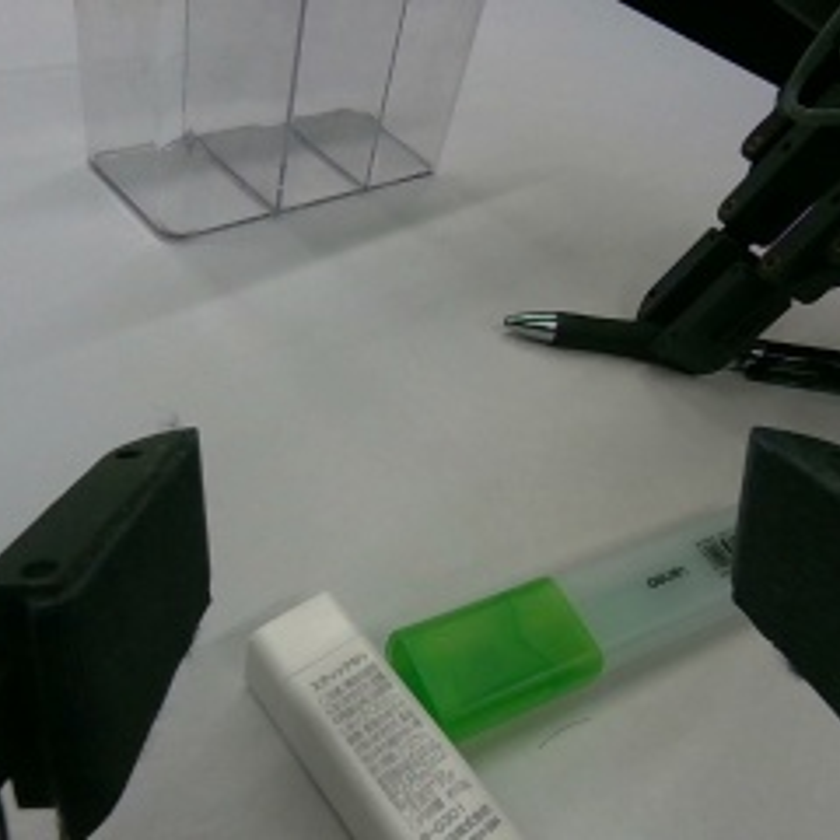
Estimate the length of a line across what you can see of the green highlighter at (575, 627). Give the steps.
Real span ≈ 2.3 cm
Opposite edges: (556, 574), (594, 676)
Span in the image = √((594 - 556)² + (676 - 574)²) = 109 px
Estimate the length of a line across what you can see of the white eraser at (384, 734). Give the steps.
Real span ≈ 2.2 cm
Opposite edges: (320, 784), (420, 708)
Span in the image = √((420 - 320)² + (784 - 708)²) = 126 px
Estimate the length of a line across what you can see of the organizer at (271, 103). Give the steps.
Real span ≈ 13.4 cm
Opposite edges: (85, 119), (449, 119)
Span in the image = 449 - 85 = 364 px
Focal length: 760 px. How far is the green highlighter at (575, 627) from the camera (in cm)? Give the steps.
Distance from the camera = focal length × real span / span in the image = 760 × 2.3 / 109 = 16.0 cm
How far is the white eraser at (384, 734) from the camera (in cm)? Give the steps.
Distance from the camera = focal length × real span / span in the image = 760 × 2.2 / 126 = 13.3 cm
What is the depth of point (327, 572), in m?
0.176
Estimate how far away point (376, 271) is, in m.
0.264
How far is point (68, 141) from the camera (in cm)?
27.7
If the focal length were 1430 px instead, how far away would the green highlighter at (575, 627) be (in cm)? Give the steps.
Distance from the camera = focal length × real span / span in the image = 1430 × 2.3 / 109 = 30.2 cm
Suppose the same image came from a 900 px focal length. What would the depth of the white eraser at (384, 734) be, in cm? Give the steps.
Distance from the camera = focal length × real span / span in the image = 900 × 2.2 / 126 = 15.7 cm
